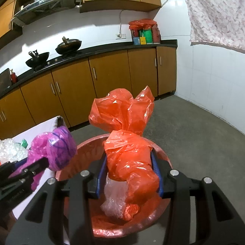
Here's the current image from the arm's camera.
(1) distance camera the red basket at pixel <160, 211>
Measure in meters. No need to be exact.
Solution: Maybe 0.15 meters.
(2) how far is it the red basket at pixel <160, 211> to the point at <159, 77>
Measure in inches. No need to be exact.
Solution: roughly 57 inches
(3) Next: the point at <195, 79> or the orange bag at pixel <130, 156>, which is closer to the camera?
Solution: the orange bag at pixel <130, 156>
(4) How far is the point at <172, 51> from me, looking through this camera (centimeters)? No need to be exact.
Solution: About 121 centimeters.
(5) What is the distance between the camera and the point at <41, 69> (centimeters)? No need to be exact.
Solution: Maybe 79 centimeters.
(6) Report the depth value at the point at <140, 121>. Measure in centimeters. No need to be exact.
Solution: Roughly 12 centimeters.
